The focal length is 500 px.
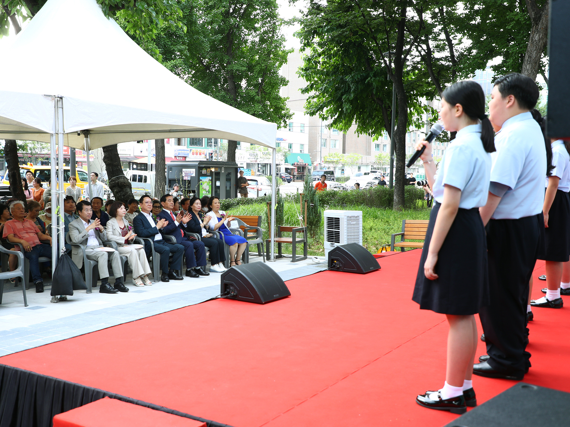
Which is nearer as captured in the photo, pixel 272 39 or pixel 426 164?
pixel 426 164

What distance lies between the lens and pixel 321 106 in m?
17.4

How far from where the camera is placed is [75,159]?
12.4 m

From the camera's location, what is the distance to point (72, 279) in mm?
5611

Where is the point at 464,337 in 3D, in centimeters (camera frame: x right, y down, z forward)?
(85, 59, 235)

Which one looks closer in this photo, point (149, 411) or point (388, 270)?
point (149, 411)

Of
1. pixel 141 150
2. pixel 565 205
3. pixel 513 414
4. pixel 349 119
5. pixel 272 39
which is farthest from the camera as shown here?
pixel 141 150

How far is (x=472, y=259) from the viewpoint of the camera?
2339mm

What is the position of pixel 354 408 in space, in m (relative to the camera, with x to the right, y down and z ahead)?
(0.37, 1.04, 2.66)

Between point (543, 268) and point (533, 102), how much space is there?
4494mm

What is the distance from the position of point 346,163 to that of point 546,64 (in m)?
55.4

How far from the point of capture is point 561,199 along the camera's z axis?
4230 millimetres

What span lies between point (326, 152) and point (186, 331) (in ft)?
226

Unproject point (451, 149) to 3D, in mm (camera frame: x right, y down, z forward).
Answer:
(770, -300, 2312)

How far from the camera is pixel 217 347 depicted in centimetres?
372

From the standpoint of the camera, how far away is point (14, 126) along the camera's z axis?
8.57 metres

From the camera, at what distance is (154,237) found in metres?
7.13

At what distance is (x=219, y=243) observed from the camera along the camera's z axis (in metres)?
7.82

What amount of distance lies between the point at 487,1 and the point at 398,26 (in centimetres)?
314

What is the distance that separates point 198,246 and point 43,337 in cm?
345

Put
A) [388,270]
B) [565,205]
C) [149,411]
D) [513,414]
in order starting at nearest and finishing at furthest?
[513,414] → [149,411] → [565,205] → [388,270]

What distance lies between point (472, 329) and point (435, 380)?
0.79m

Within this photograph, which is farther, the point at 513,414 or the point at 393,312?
the point at 393,312
